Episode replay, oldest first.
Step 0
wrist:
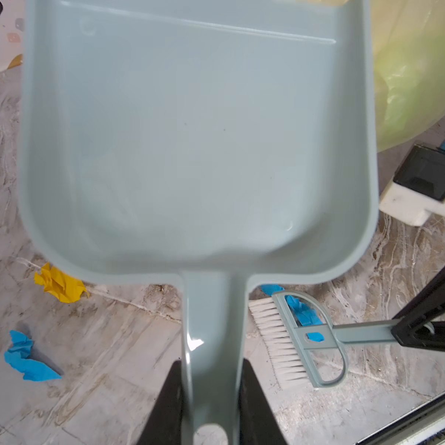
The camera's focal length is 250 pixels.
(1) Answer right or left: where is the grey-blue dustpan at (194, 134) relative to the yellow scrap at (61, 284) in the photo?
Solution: right
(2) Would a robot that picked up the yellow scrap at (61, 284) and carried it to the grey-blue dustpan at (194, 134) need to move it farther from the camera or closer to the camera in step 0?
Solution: closer
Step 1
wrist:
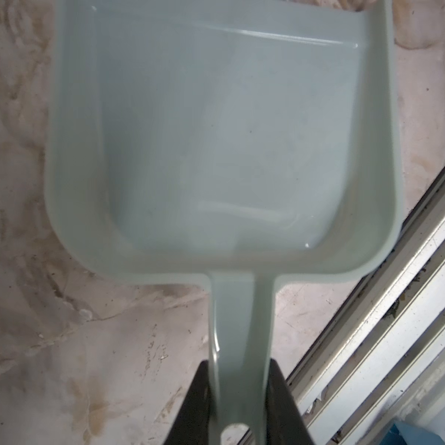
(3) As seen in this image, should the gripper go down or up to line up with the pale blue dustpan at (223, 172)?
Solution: up
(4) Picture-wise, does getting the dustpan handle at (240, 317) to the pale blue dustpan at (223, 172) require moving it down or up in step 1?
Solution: up
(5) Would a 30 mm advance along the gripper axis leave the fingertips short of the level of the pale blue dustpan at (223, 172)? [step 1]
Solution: yes
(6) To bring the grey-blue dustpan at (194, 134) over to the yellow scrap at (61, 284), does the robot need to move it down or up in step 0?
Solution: down
